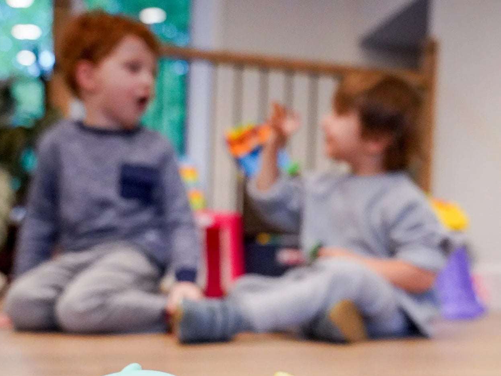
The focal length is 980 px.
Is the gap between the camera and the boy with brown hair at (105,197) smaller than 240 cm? Yes
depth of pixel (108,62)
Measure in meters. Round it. Its depth is about 1.86 m.
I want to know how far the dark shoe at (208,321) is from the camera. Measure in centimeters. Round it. The camera is 165 cm from the dark shoe at (208,321).
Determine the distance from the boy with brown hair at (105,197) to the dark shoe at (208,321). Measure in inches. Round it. The distance is about 15 in.
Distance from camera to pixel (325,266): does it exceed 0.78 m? Yes
